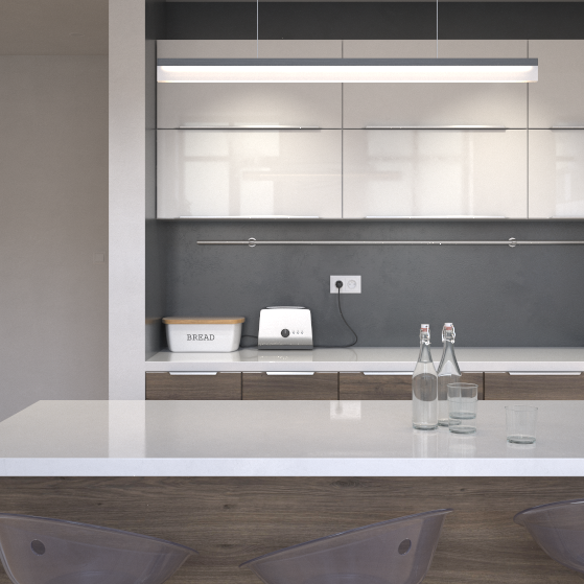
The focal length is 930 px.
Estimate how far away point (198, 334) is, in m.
4.218
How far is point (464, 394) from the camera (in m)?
2.212
